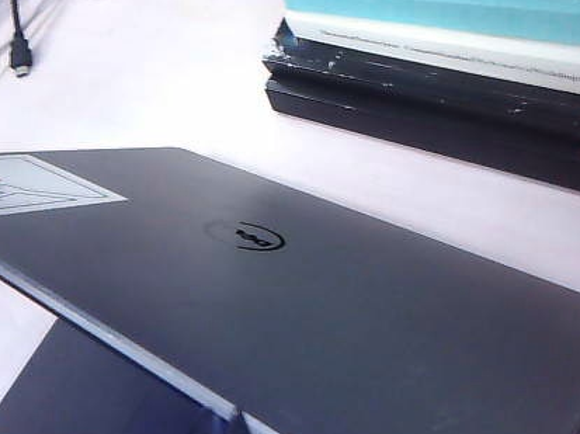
[INFO] the round logo seen at (249, 238) forward separation from the jaw tips along the gripper's pointing direction: 18.0 centimeters
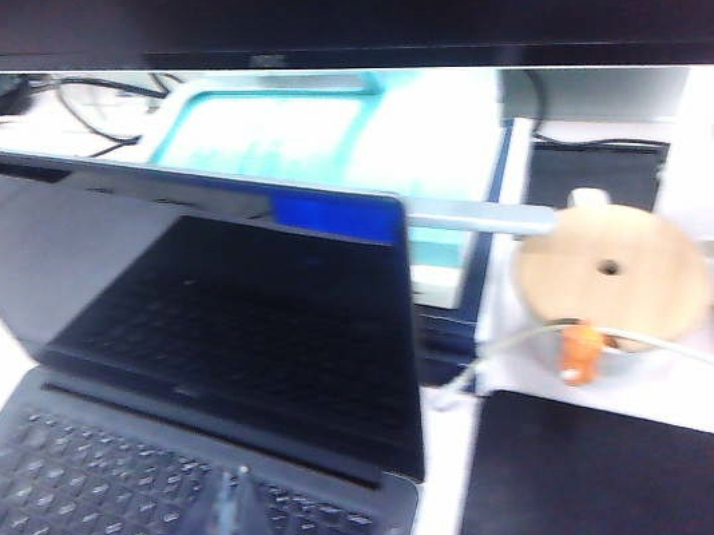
[INFO] the keyboard seen at (153, 491) forward separation from the jaw tips along the gripper's pointing direction: 18.9 centimeters
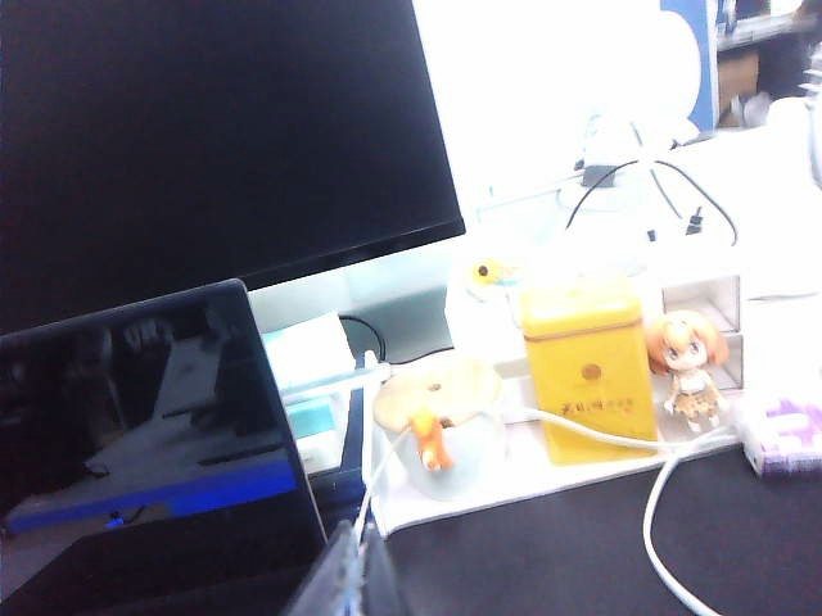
[INFO] the yellow tin seen at (585, 366) forward separation from the jaw tips along the gripper's pointing direction: 28.3 centimeters
